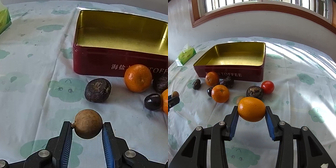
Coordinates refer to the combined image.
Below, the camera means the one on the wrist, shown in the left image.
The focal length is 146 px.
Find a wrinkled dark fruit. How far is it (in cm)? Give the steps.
Pixel: (98, 90)
Edge pixels: (85, 87), (110, 93)
Size in the image = √((110 − 85)² + (93 − 87)²) = 26 px
True size ≈ 3.3 cm
Depth = focal length × true size ÷ size in the image = 146 × 3.3 ÷ 26 = 18.5 cm
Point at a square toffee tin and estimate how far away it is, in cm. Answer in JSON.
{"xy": [105, 60], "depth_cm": 20.8}
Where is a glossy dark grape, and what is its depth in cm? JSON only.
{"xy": [152, 102], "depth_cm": 17.8}
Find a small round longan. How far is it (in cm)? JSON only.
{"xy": [88, 123], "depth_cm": 11.2}
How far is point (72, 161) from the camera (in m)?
0.14
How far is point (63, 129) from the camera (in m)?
0.10
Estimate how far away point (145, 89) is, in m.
0.20
